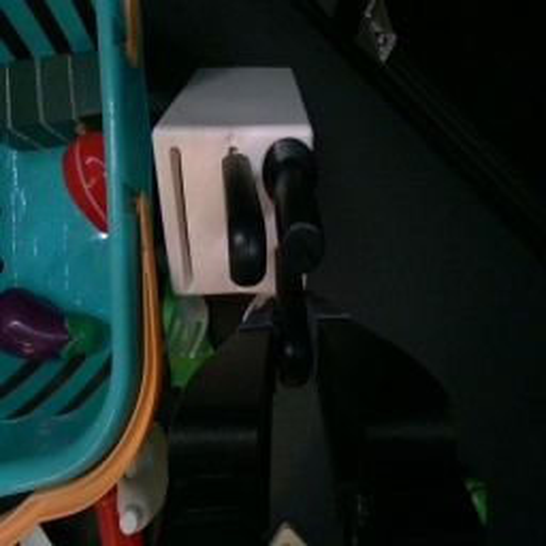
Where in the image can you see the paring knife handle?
(291, 195)

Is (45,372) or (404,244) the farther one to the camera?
(404,244)

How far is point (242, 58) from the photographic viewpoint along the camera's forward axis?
0.978 feet

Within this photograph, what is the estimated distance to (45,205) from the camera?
0.264 m

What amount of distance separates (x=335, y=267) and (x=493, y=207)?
0.484 ft

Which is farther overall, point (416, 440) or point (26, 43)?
point (26, 43)

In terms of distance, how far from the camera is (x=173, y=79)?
11.62 inches

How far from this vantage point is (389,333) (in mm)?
288

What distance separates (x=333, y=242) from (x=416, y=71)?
134mm

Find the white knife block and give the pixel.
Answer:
[216,131]

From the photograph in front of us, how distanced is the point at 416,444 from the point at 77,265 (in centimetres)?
27.1

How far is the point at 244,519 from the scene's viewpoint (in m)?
0.065

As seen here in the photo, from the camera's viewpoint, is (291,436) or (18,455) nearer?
(18,455)

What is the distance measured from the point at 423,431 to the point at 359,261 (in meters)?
0.226

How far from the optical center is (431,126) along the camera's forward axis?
29.5 cm

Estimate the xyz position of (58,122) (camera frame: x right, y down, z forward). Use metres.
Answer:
(-0.151, -0.078, 0.231)

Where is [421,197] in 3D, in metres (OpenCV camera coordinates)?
(0.129, -0.049, 0.294)

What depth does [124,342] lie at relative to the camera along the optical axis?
0.137 metres

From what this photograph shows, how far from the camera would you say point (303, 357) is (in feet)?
0.384
